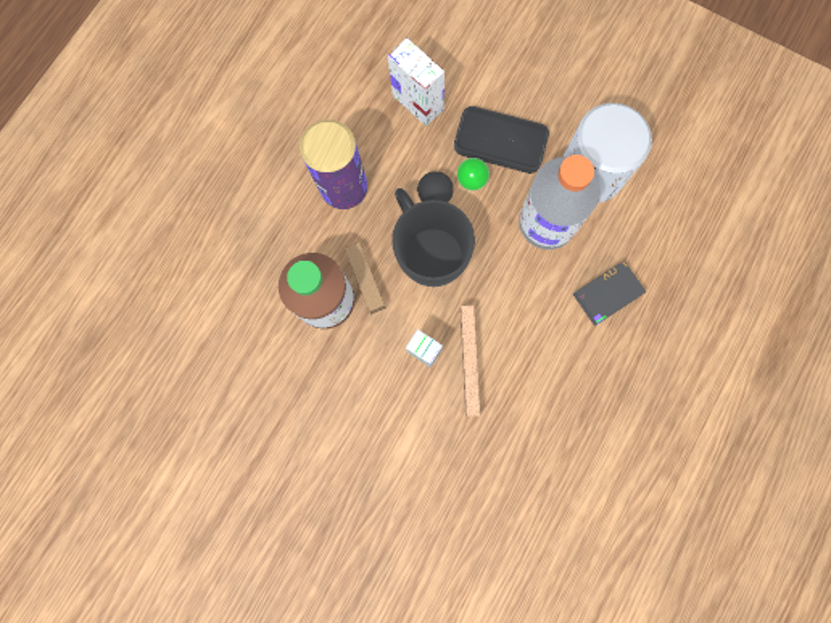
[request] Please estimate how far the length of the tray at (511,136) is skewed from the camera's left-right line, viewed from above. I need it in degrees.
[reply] About 16 degrees.
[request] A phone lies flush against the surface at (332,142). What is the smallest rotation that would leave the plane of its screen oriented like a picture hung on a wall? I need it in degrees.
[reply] About 90 degrees.
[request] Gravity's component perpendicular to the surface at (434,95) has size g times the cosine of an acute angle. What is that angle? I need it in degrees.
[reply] About 90 degrees.
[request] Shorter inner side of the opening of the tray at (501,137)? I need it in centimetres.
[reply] About 5.2 centimeters.
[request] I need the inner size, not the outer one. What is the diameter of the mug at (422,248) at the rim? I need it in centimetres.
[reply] About 7.6 centimeters.
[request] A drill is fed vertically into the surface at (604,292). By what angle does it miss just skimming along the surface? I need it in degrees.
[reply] About 90 degrees.
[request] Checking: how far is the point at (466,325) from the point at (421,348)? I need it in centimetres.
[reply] About 6.1 centimeters.
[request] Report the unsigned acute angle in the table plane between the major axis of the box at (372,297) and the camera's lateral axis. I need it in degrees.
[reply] About 68 degrees.
